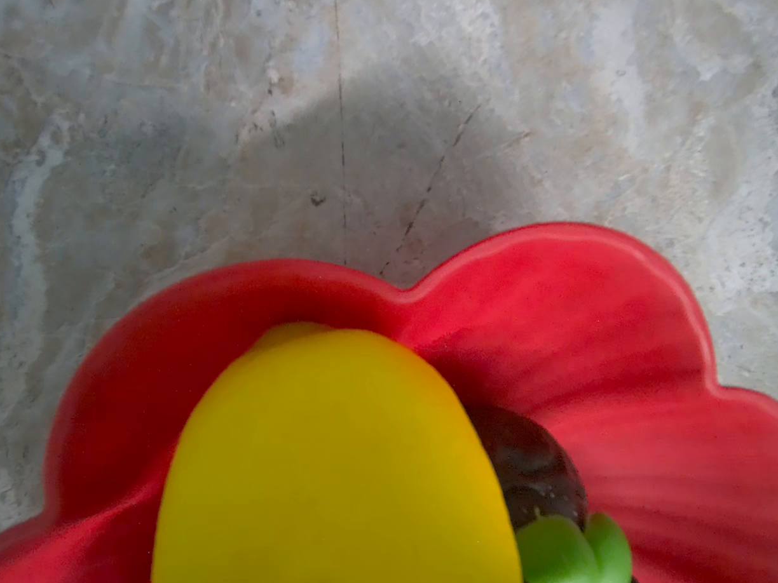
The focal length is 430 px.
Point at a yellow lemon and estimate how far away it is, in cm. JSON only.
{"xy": [335, 574], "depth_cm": 6.4}
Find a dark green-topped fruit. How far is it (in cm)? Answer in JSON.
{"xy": [534, 468], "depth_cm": 11.4}
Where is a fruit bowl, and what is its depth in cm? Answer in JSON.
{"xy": [560, 322], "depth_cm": 11.5}
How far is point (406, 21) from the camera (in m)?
0.12
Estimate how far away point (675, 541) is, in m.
0.15
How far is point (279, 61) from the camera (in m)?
0.12
